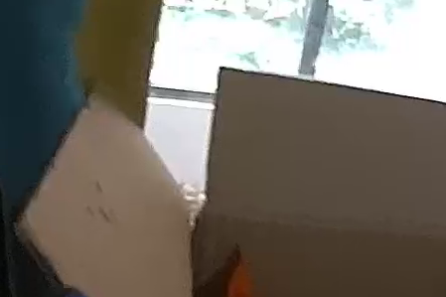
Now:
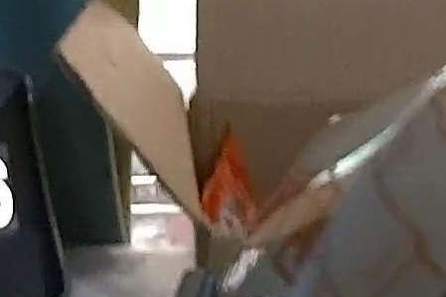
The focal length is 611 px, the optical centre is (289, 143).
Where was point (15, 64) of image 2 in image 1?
out of view
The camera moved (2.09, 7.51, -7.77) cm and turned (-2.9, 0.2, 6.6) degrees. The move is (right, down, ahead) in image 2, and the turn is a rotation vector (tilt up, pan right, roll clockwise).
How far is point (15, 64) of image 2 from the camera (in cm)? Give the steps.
Same point in image 1: out of view, so can't triangulate
Estimated depth ≈ 41.4 cm
